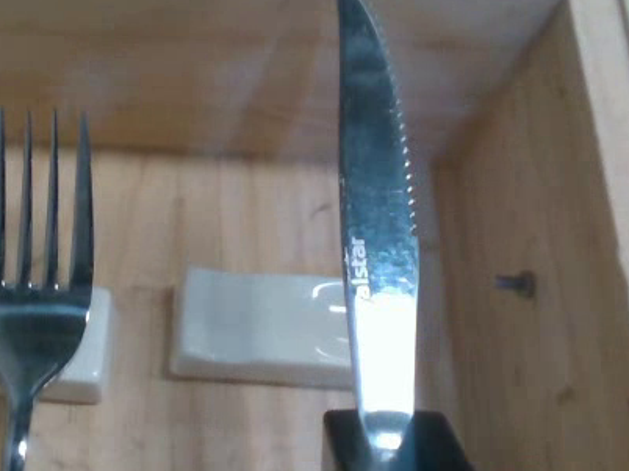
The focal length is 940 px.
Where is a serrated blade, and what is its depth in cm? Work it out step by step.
Location: (376, 193)
Opposite edges: (342, 217), (413, 213)
Apparent span = sqrt((413 - 342)^2 + (217 - 213)^2) = 71 px
Physical span ≈ 1.4 cm
Distance from the camera = focal length * physical span / apparent span = 940 * 1.4 / 71 = 18.5 cm
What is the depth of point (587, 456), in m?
0.238
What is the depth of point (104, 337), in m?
0.280
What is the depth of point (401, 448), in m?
0.169
